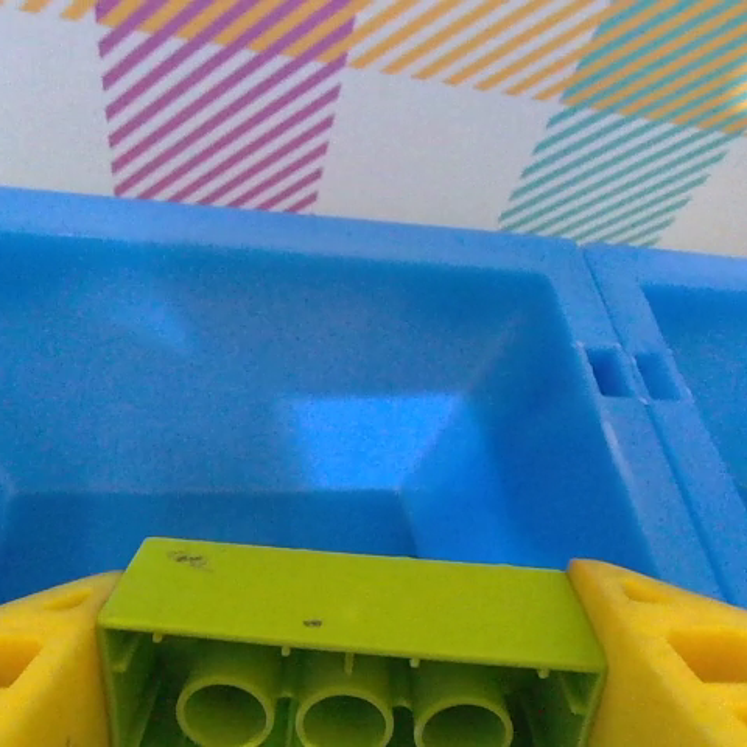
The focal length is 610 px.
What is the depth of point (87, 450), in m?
0.169
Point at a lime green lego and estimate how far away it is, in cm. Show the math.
Pixel: (235, 645)
Edge pixels: (101, 642), (596, 642)
Size in pixels = 596 - 101 = 495 px
True size ≈ 6.2 cm
Distance from the camera = focal length · true size / size in pixels = 610 · 6.2 / 495 = 7.6 cm
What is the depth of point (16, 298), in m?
0.121
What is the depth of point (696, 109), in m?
0.246
